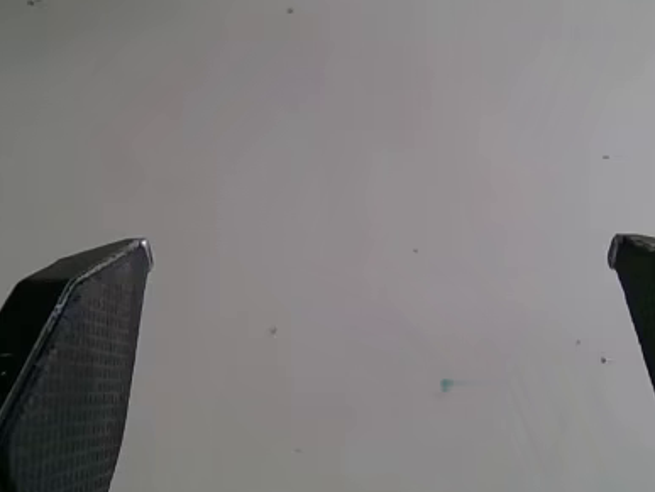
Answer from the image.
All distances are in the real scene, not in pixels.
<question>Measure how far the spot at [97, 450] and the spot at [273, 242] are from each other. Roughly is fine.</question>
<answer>roughly 151mm</answer>
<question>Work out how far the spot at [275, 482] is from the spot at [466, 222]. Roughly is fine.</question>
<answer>roughly 112mm</answer>
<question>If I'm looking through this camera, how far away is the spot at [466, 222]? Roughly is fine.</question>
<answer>roughly 239mm</answer>
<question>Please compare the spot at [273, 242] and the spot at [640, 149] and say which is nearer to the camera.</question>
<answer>the spot at [273, 242]</answer>
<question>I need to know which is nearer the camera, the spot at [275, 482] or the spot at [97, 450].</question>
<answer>the spot at [97, 450]</answer>
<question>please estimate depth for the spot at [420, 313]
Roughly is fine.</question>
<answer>roughly 215mm</answer>
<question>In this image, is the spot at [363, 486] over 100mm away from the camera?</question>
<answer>yes</answer>
